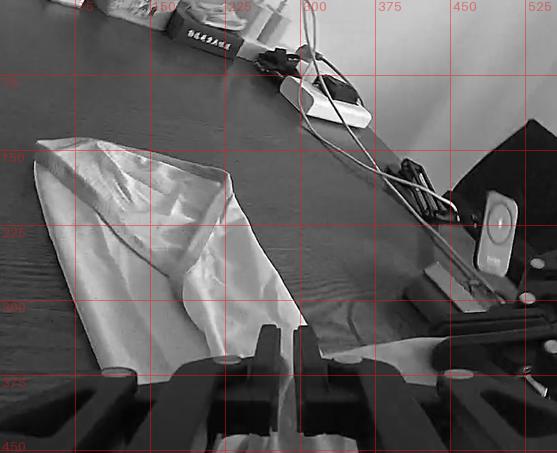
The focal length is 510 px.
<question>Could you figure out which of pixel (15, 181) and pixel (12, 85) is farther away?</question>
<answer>pixel (12, 85)</answer>
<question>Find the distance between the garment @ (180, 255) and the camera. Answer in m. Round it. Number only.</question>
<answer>0.32</answer>
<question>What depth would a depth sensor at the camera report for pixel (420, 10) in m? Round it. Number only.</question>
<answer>0.94</answer>
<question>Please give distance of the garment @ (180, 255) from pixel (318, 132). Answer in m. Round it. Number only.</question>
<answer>0.39</answer>
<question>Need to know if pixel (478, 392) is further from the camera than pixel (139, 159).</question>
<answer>No</answer>
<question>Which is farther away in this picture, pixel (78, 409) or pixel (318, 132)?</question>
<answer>pixel (318, 132)</answer>
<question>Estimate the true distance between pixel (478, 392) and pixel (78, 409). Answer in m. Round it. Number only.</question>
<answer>0.07</answer>
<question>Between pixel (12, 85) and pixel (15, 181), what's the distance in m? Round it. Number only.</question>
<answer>0.13</answer>
